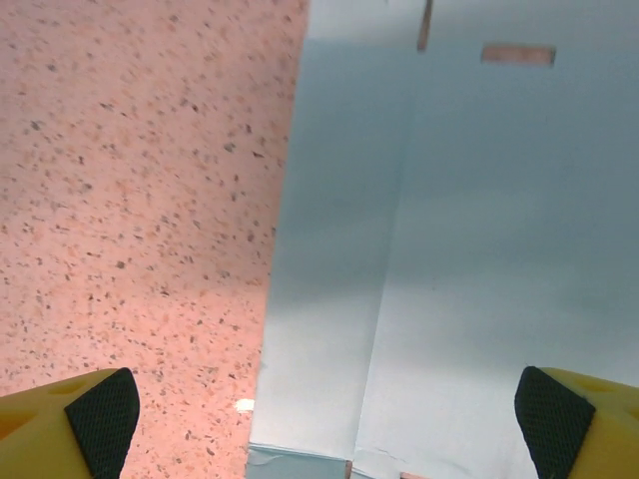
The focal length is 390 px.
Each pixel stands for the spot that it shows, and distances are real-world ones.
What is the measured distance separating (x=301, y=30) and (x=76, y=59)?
10.0 cm

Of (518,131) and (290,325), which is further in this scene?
(290,325)

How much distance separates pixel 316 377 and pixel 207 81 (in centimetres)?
11.8

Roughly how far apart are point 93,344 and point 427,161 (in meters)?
0.162

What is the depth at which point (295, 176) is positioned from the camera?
0.140 metres

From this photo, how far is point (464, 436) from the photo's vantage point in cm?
13.1

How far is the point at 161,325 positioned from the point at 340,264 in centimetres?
8.2

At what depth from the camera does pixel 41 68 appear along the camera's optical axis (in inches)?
6.63

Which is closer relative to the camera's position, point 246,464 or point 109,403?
point 109,403

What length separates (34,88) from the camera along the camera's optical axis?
17.1 cm

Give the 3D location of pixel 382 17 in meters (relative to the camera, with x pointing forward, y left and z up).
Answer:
(0.127, -0.020, 0.074)

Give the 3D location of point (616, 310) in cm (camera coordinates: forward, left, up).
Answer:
(11.5, -8.8, -2.0)

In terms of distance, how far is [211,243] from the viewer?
0.499ft

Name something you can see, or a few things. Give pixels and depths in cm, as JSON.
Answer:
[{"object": "paper box", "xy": [449, 249], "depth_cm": 12.8}]

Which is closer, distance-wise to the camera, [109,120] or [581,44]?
[581,44]

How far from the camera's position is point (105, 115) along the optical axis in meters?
0.161

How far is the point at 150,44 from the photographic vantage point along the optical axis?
15.2 centimetres

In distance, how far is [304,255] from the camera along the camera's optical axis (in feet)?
0.465
